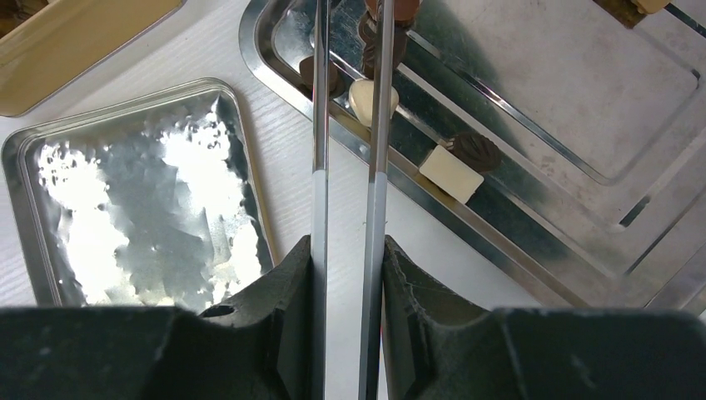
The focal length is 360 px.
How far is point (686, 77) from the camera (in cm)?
22.4
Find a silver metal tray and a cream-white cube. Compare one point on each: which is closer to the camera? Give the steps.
Silver metal tray: pixel (141, 217), depth ≈ 26.2 cm
Cream-white cube: pixel (444, 170), depth ≈ 22.6 cm
Compare the depths: 22.6 < 26.2
Answer: cream-white cube
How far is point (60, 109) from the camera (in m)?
0.27
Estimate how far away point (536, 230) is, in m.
0.24
